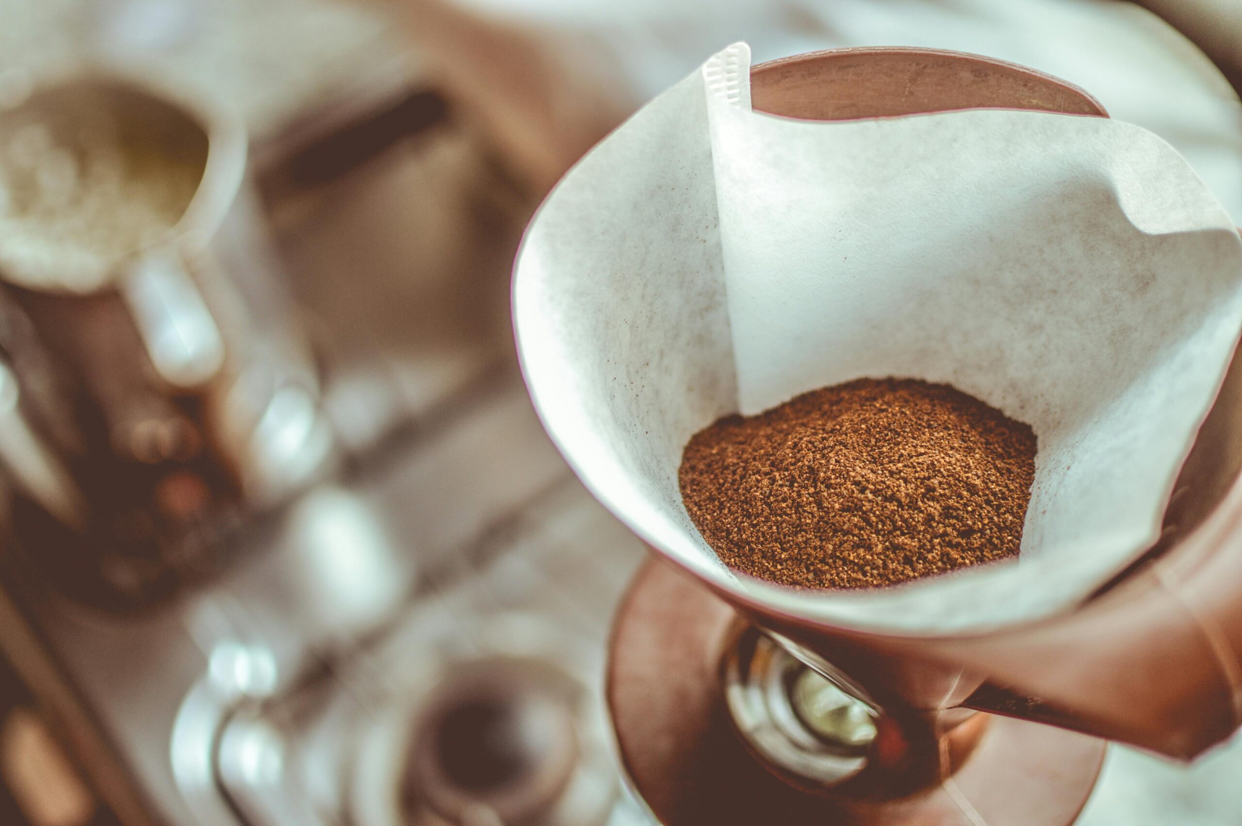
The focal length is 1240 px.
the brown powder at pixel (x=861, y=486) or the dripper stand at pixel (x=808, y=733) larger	dripper stand
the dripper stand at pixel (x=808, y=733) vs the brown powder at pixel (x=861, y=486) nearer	brown powder
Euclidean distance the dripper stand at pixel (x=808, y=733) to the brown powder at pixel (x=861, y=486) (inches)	2.8
